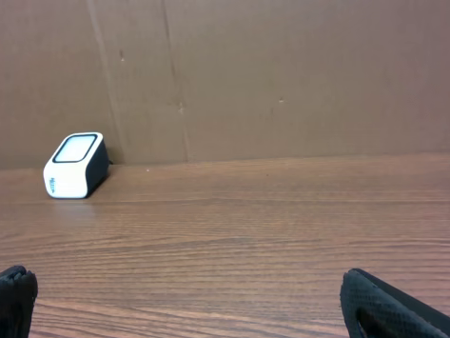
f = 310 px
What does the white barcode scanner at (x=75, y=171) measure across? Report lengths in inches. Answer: 4.5 inches.
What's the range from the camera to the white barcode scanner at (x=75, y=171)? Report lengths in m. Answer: 0.555 meters.
